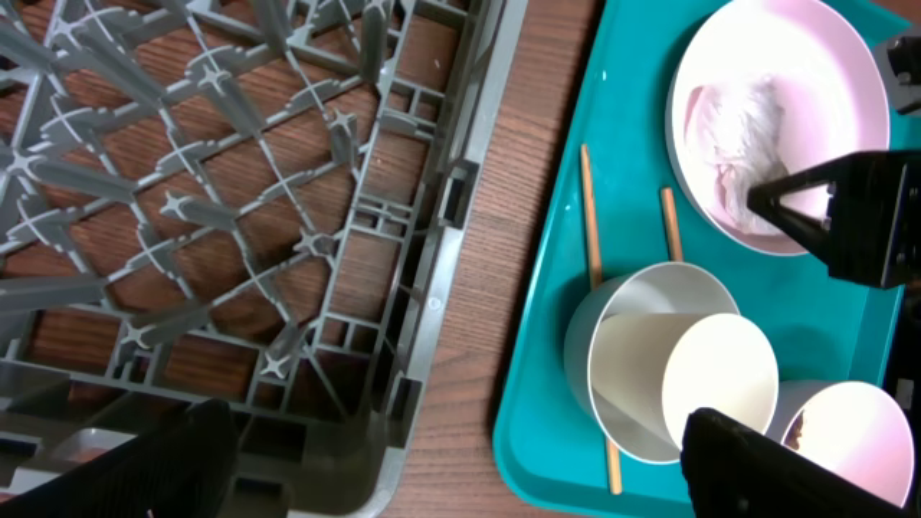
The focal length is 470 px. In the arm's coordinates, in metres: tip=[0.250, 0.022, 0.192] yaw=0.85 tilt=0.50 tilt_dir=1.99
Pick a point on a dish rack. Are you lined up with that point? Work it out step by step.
Dish rack: at (343, 359)
Spot straight below the gripper: (400, 335)
Error right in the image ≈ -0.026 m
Error up in the image ≈ -0.025 m
Image right, in the arm's axes = (cos(yaw), sin(yaw)) = (cos(0.85), sin(0.85)) = (0.660, 0.751)
Image up, in the arm's axes = (-sin(yaw), cos(yaw)) = (-0.751, 0.660)
Move = error right * image right + error up * image up = -0.026 * (0.660, 0.751) + (-0.025) * (-0.751, 0.660) = (0.002, -0.036) m
Target = tip + move = (0.250, 0.022) + (0.002, -0.036) = (0.252, -0.014) m
Distance to move = sqrt(0.002^2 + (-0.036)^2) = 0.036 m
Lined up (within 0.02 m)? 0.036 >= 0.02, so no
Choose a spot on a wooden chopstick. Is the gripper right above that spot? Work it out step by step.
Wooden chopstick: at (615, 481)
Spot straight below the gripper: (400, 335)
Error right in the image ≈ 0.156 m
Error up in the image ≈ -0.117 m
Image right, in the arm's axes = (cos(yaw), sin(yaw)) = (cos(0.85), sin(0.85)) = (0.660, 0.751)
Image up, in the arm's axes = (-sin(yaw), cos(yaw)) = (-0.751, 0.660)
Move = error right * image right + error up * image up = 0.156 * (0.660, 0.751) + (-0.117) * (-0.751, 0.660) = (0.191, 0.040) m
Target = tip + move = (0.250, 0.022) + (0.191, 0.040) = (0.441, 0.062) m
Distance to move = sqrt(0.191^2 + 0.040^2) = 0.195 m
Lined up (within 0.02 m)? 0.195 >= 0.02, so no
